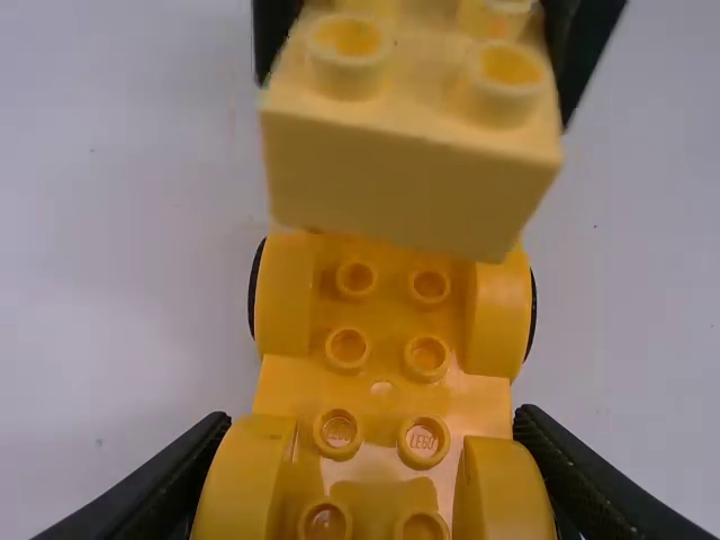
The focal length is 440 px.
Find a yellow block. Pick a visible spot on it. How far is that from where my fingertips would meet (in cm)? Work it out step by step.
Where the fingertips would meet: at (371, 433), depth ≈ 9.5 cm
Yellow block: at (411, 132), depth ≈ 4.7 cm
Ahead = object depth − fingertip depth = 4.7 − 9.5 = -4.8 cm
Right of the fingertips ≈ 0.4 cm
Down from the fingertips ≈ -5.0 cm
Distance = √(ahead² + right² + down²) = √((-4.8)² + 0.4² + (-5.0)²) = 6.9 cm
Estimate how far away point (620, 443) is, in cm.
10.7
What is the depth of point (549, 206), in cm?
14.2
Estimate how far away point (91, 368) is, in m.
0.10
